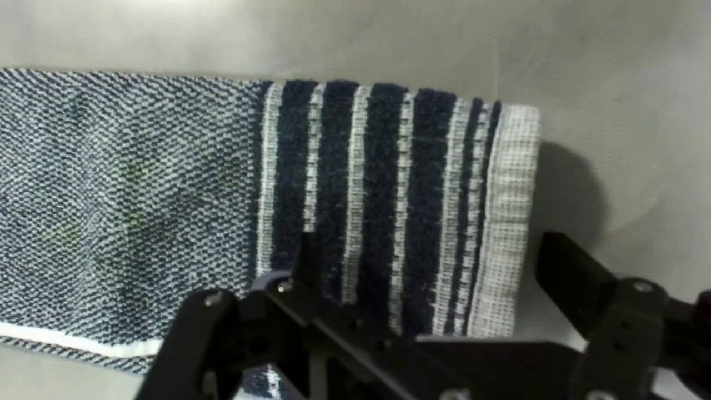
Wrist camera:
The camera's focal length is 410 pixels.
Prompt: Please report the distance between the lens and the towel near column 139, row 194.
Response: The towel near column 139, row 194 lies at roughly 0.176 metres from the camera.

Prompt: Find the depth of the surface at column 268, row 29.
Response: The estimated depth of the surface at column 268, row 29 from the camera is 0.183 metres.

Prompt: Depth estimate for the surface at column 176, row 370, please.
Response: The camera sees the surface at column 176, row 370 at a depth of 0.083 metres.

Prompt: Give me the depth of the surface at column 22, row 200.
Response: The depth of the surface at column 22, row 200 is 0.202 metres.

